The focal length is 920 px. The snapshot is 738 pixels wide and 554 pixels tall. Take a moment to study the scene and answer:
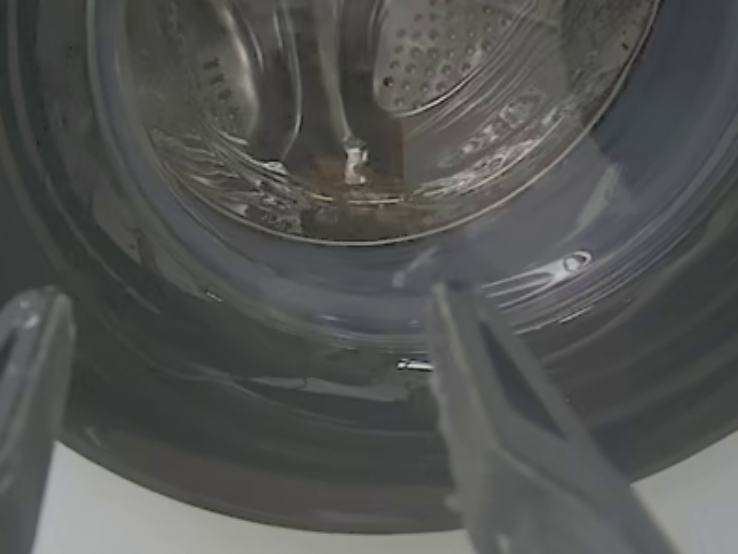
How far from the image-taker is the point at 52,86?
0.37 meters

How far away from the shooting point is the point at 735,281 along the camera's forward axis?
47.8 centimetres

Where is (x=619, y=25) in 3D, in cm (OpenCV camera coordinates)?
(12.4, -12.5, 46.4)

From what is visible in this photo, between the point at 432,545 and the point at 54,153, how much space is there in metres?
0.34

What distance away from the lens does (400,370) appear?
19.23 inches

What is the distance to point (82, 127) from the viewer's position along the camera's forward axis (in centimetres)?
39.0

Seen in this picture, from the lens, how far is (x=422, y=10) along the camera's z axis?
0.45 m

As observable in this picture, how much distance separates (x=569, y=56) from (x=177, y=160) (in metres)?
0.21

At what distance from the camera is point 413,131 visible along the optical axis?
0.48m

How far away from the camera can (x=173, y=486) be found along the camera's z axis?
0.46 meters

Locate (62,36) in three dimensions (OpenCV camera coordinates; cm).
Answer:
(-12.7, -10.0, 36.5)

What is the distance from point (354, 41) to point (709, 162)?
0.600 feet

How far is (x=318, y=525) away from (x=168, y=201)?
19.3 centimetres

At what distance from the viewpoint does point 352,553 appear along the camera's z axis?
57.1 centimetres

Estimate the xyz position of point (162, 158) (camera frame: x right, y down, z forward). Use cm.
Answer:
(-9.8, -5.7, 42.8)

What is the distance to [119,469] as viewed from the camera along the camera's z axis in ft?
1.48

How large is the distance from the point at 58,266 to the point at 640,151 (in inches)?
11.65

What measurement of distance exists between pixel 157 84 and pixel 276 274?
0.12m
